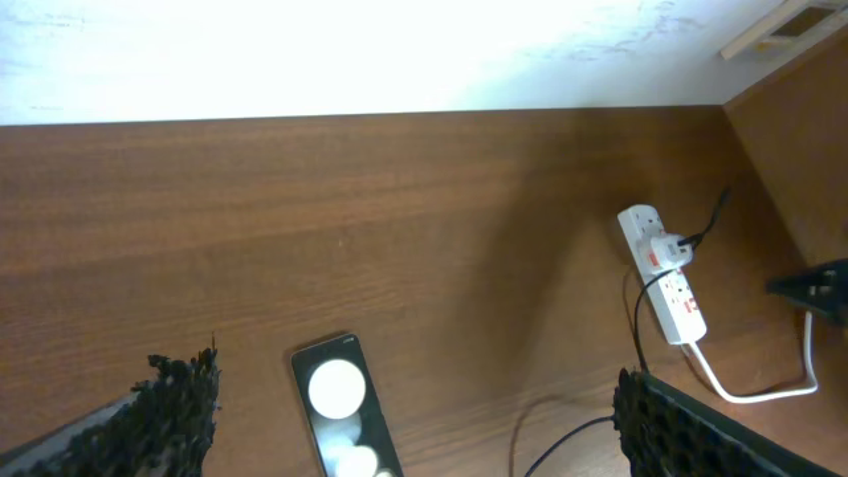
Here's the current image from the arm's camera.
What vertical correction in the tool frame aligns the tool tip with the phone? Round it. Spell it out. down: twenty-nine centimetres
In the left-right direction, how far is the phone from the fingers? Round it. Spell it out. left: seven centimetres
